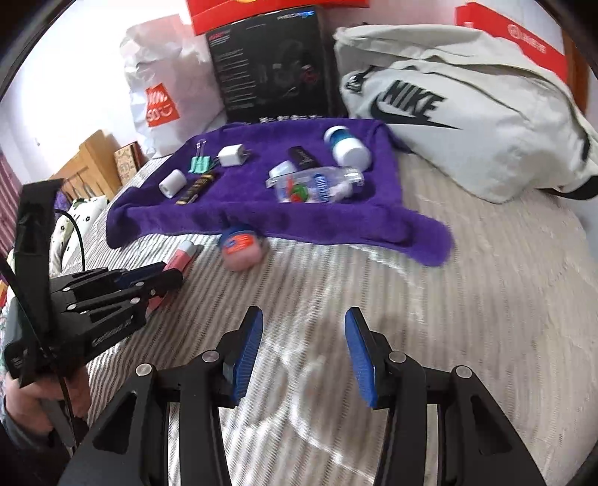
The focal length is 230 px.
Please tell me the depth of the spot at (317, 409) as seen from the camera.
About 11.6cm.

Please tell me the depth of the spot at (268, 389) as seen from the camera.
About 12.7cm.

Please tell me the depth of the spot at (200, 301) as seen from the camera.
About 17.6cm.

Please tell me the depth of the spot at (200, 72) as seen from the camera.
About 29.7cm.

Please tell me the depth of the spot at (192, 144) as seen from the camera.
About 34.2cm.

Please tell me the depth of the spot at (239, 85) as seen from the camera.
About 32.7cm.

